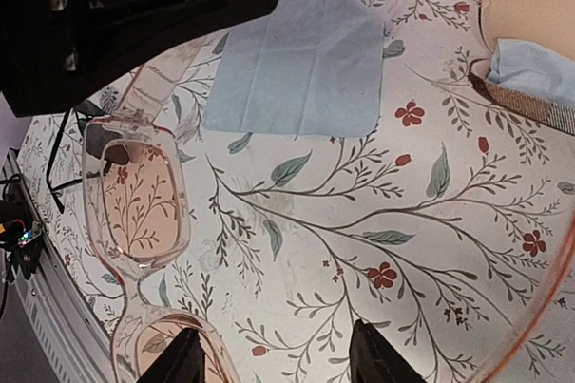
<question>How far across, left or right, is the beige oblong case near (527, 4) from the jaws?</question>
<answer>0.148 m to the right</answer>
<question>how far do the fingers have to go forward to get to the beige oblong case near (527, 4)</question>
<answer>0.097 m</answer>
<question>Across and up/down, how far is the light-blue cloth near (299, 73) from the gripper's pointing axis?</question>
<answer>0.019 m to the right, 0.058 m up</answer>
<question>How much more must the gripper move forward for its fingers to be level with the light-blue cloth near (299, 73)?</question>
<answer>0.172 m</answer>
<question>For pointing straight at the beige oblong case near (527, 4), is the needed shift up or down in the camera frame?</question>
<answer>Up</answer>
